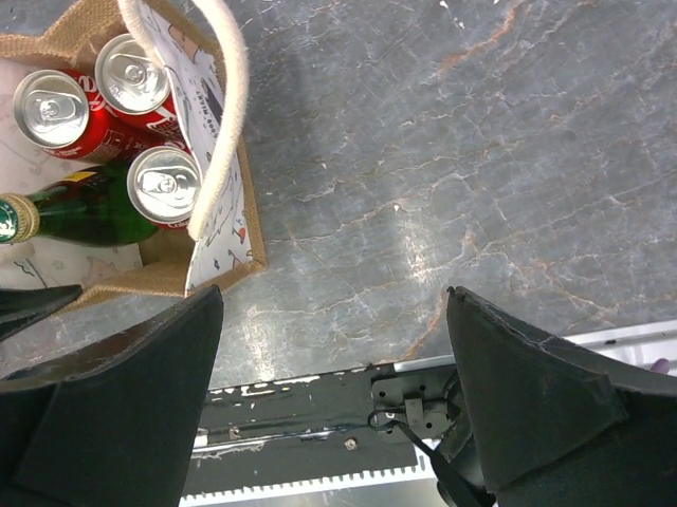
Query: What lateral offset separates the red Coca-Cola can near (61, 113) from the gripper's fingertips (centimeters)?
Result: 19.1 cm to the left
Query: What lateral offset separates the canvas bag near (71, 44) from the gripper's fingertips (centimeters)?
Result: 16.9 cm to the left
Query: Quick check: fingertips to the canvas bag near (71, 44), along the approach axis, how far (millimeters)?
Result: 190 mm
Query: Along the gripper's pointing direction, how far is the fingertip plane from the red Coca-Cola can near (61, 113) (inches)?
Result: 7.0 in
